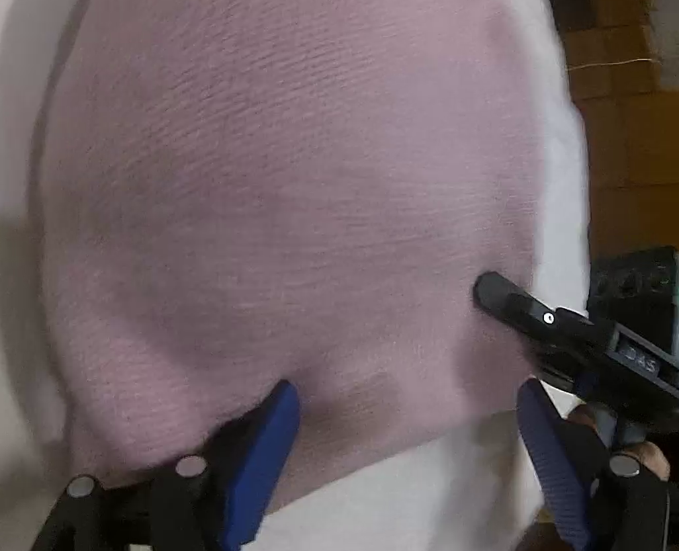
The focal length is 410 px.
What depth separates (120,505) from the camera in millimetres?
70

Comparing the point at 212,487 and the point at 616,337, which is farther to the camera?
the point at 616,337

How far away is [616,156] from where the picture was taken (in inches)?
46.82

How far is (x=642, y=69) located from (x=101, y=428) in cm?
173.9

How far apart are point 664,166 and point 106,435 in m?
1.61

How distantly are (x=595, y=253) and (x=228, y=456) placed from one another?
152.6 centimetres

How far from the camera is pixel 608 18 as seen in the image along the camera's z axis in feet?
3.69

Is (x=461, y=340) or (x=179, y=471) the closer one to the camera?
(x=179, y=471)

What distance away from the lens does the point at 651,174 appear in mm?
1105

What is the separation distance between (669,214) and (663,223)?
4.0 centimetres

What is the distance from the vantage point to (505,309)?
18.9 cm

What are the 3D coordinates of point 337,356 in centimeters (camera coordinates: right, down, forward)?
(-0.1, 2.9, 14.3)

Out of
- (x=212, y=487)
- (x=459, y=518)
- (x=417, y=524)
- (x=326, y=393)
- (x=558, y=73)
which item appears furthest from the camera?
(x=558, y=73)

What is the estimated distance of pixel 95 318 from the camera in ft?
0.29

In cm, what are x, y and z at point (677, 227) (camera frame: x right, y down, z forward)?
(116.3, -18.4, 105.4)

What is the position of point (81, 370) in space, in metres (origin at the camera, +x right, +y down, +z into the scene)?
(-0.063, 0.021, 0.081)

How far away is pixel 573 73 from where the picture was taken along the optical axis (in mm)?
1264

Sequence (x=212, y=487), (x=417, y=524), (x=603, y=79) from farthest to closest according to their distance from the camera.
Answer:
(x=603, y=79)
(x=417, y=524)
(x=212, y=487)

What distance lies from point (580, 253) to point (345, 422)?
48.2 centimetres

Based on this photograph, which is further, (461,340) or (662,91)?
(662,91)

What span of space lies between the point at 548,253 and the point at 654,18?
223.2 centimetres

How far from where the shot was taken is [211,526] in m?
0.07

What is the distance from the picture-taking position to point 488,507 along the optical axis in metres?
0.24
